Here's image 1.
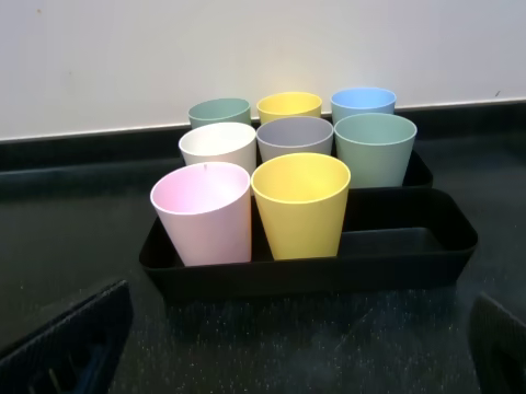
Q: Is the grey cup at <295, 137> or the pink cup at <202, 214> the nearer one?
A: Comparing how far the grey cup at <295, 137> and the pink cup at <202, 214> are from the camera, the nearer is the pink cup.
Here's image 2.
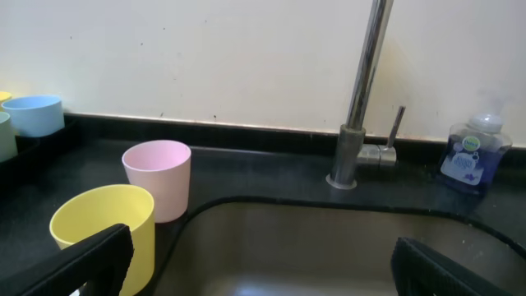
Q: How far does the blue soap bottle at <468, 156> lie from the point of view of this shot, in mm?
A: Seen from the camera, the blue soap bottle at <468, 156> lies at a depth of 425 millimeters.
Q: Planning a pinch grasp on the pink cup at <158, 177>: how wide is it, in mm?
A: The width of the pink cup at <158, 177> is 67 millimeters.
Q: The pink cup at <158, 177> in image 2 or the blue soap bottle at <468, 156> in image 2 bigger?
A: Of the two objects, the pink cup at <158, 177> in image 2 and the blue soap bottle at <468, 156> in image 2, the larger is the blue soap bottle.
